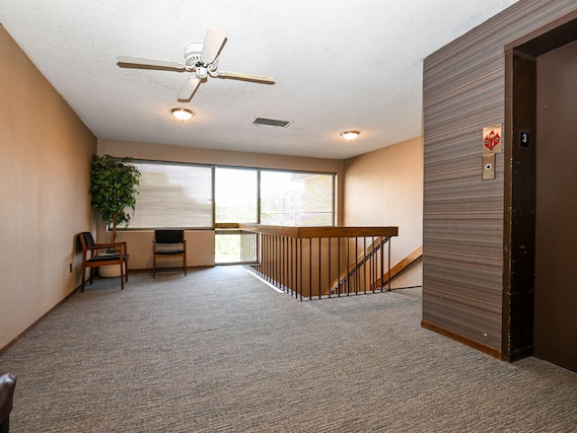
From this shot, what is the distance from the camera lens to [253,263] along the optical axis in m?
6.31

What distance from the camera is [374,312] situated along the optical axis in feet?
10.9

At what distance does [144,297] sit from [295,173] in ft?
14.4

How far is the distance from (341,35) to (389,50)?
507mm

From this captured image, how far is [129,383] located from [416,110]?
169 inches

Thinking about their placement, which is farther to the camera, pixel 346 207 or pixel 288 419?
pixel 346 207

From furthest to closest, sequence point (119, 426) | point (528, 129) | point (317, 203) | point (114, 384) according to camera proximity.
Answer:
point (317, 203) → point (528, 129) → point (114, 384) → point (119, 426)

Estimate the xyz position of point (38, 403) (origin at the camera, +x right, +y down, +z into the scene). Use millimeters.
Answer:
(-1395, 1039, 1682)

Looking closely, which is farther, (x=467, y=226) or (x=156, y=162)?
(x=156, y=162)

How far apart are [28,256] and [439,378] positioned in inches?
139

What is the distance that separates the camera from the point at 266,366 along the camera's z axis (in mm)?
2143

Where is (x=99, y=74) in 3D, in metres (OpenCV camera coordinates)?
(-1.91, -1.44, 3.06)

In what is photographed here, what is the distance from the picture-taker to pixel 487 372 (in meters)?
2.06

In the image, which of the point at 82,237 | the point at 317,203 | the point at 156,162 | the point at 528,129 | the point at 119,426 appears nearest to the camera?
the point at 119,426

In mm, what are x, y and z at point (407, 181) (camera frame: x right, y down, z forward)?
(2185, -656, 5675)

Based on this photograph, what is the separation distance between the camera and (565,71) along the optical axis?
6.93 feet

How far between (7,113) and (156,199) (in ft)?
12.1

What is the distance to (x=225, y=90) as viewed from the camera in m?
3.48

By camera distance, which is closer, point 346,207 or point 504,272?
point 504,272

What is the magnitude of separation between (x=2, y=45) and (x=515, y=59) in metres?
3.78

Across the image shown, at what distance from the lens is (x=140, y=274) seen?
5.54m

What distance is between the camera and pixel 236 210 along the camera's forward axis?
6671 mm

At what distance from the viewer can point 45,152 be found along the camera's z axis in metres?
3.16
